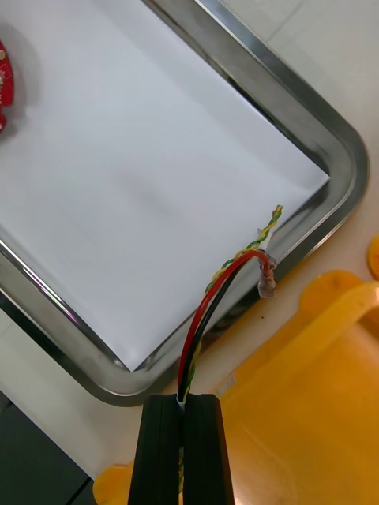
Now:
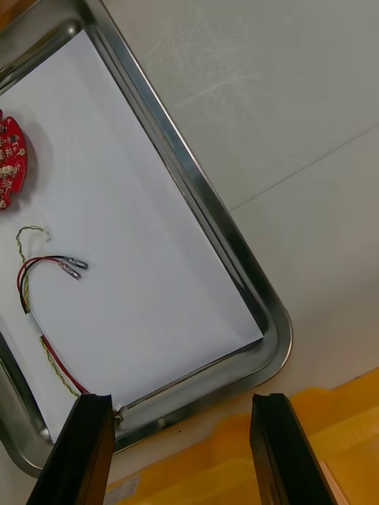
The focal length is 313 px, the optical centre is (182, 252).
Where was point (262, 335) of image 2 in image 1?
[328, 176]
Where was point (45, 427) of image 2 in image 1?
[116, 358]
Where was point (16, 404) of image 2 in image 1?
[80, 341]
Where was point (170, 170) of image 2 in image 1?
[174, 27]
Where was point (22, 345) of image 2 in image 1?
[65, 280]
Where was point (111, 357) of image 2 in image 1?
[167, 260]
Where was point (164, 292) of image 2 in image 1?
[206, 168]
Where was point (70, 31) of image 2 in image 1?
out of view
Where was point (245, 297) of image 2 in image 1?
[297, 143]
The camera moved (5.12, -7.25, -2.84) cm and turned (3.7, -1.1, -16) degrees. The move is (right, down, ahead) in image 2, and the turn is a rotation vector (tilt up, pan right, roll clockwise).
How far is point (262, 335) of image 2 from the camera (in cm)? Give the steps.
Match in image 1: (328, 176)
Lens distortion: small
With the camera's turn undone = (328, 176) rotated by (-3.7, 1.1, 16) degrees = (346, 240)
Disparity in y = 240 − 335 = -95 px
Pixels from centre = 240 − 252 = -12 px
Depth = (focal length × move down − pixels from centre × move ahead) ÷ disparity = (313 × (-7.25) − (-12) × (-2.84)) ÷ (-95) = (-2269.25 − 34.08) ÷ (-95) = -2303.33 ÷ (-95) = 24.2 cm
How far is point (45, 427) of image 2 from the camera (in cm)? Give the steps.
Match in image 1: (116, 358)
Lens distortion: small
With the camera's turn undone = (116, 358) rotated by (-3.7, 1.1, 16) degrees = (91, 358)
Disparity in y = 358 − 427 = -69 px
Pixels from centre = 358 − 252 = 106 px
Depth = (focal length × move down − pixels from centre × move ahead) ÷ disparity = (313 × (-7.25) − 106 × (-2.84)) ÷ (-69) = (-2269.25 − (-301.04)) ÷ (-69) = -1968.21 ÷ (-69) = 28.5 cm
